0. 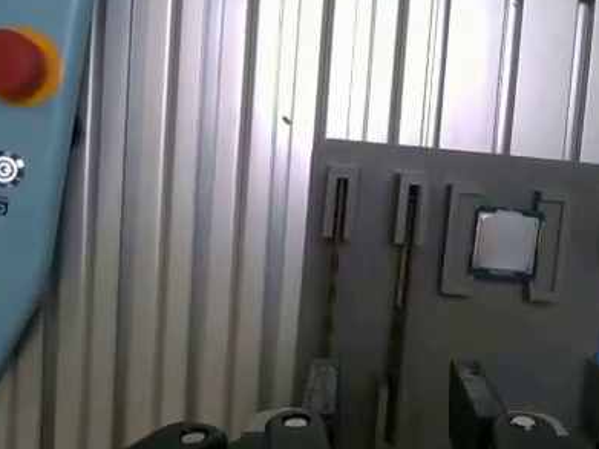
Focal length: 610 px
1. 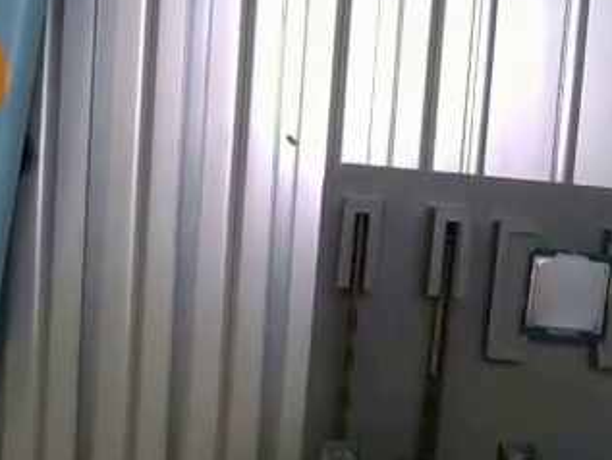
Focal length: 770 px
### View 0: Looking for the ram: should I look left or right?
right

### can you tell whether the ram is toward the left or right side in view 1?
right

